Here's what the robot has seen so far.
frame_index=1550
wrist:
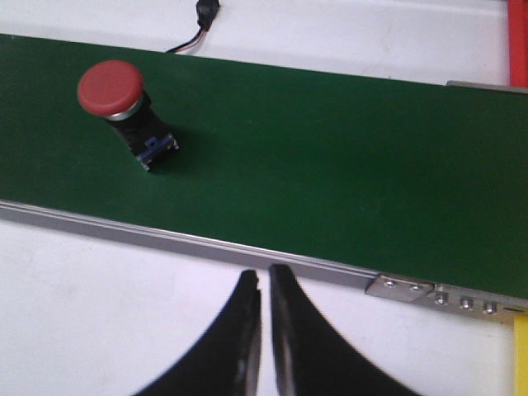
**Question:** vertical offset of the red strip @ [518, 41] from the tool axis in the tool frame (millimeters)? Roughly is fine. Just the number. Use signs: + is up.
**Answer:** 66

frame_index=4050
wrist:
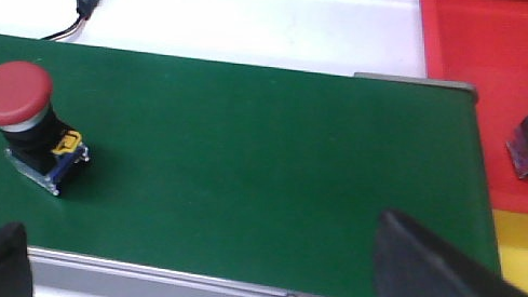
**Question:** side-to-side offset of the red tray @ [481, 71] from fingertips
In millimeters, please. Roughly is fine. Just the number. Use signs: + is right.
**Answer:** 228

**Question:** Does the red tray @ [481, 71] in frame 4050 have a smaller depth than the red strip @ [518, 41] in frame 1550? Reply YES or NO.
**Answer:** NO

